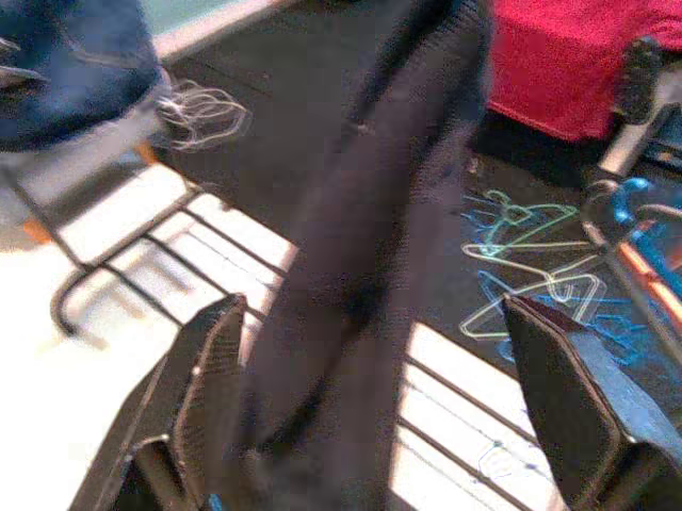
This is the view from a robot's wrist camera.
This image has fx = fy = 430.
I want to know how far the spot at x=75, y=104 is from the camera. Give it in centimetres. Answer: approx. 48.1 centimetres
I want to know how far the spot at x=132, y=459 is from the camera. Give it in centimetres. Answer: approx. 6.5 centimetres
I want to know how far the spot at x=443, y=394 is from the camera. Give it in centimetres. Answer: approx. 86.1 centimetres
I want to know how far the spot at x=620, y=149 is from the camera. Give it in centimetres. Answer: approx. 120.4 centimetres
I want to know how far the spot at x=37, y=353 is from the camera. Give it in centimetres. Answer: approx. 91.1 centimetres
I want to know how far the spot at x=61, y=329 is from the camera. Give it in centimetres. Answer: approx. 90.2 centimetres
